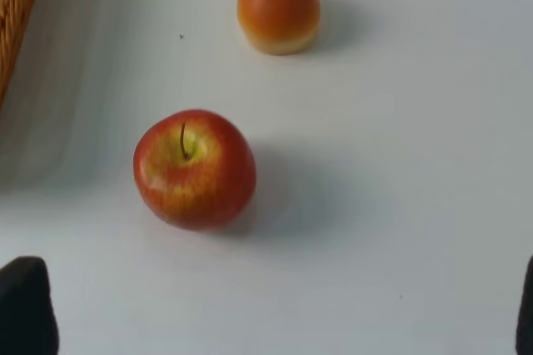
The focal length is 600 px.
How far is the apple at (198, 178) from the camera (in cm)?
39.0
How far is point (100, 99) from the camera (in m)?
0.478
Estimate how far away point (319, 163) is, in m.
0.441
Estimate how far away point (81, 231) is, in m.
0.431
